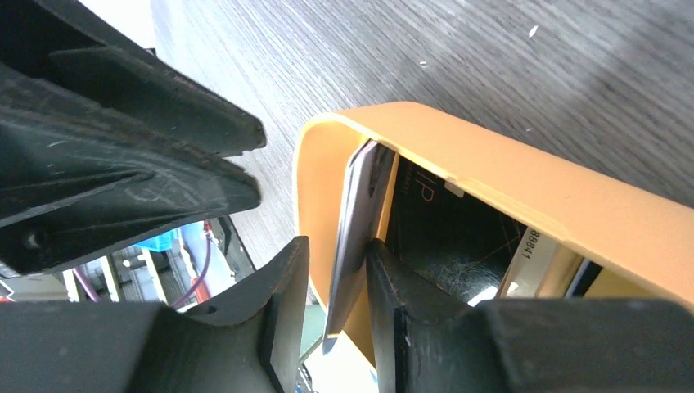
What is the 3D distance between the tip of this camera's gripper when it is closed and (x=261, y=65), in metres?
0.164

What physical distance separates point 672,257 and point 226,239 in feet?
1.583

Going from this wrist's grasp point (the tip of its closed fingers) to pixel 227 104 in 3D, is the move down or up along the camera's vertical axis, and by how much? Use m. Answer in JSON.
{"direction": "up", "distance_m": 0.054}

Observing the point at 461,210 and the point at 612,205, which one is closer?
the point at 612,205

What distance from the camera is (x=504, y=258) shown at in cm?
11.8

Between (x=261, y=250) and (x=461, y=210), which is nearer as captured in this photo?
(x=461, y=210)

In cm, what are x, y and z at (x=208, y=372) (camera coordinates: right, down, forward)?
(-1.8, 2.3, 4.7)

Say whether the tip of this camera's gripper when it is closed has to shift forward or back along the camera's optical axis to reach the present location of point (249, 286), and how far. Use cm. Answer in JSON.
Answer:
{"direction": "back", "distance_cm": 6.0}

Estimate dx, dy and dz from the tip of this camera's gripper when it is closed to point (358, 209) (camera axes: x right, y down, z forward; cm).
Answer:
(0.8, -1.5, -3.3)

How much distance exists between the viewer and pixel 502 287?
12.0cm

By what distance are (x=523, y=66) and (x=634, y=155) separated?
38mm

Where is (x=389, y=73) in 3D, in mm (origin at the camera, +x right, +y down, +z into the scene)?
(20, -54, 151)

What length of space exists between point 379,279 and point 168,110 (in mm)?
97

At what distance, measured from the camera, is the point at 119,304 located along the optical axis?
0.034 m

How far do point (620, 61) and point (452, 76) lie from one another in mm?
50

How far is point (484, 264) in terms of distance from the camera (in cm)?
12.5

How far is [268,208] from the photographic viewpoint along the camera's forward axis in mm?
328

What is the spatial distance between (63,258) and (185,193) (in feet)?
0.148

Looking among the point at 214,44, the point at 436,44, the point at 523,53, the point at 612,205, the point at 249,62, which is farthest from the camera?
the point at 214,44

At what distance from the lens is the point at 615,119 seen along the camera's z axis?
89 millimetres

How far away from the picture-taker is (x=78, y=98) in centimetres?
9.3

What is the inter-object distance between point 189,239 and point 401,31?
2.673 feet

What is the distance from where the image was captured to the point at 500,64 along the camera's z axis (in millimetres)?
110

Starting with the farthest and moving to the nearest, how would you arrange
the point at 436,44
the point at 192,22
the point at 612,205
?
the point at 192,22 > the point at 436,44 > the point at 612,205

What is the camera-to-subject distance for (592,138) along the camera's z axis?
95 mm

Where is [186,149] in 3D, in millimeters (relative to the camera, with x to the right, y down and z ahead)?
(-48, -16, 107)

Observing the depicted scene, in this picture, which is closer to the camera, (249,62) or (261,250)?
(249,62)
